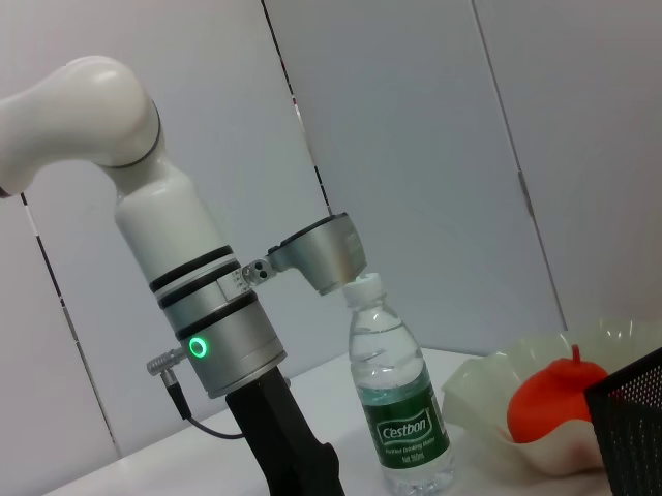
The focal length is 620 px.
Query: Between the upright bottle @ 397,398 and the point at 508,468, what's the distance?
Result: approx. 108 mm
Query: How far is the upright bottle @ 397,398 from where the picture was taken?
Result: approx. 484 mm
Query: hey which is further back, the point at 559,338 or the point at 301,292
Result: the point at 301,292
Query: Quick one: depth of the point at 566,435?
Result: approx. 420 mm
Query: How far off is the point at 234,316 from whoever took this picture?
Result: approx. 401 mm
Query: Which of the two, the point at 123,378 or the point at 188,314, is further from the camera?
Result: the point at 123,378
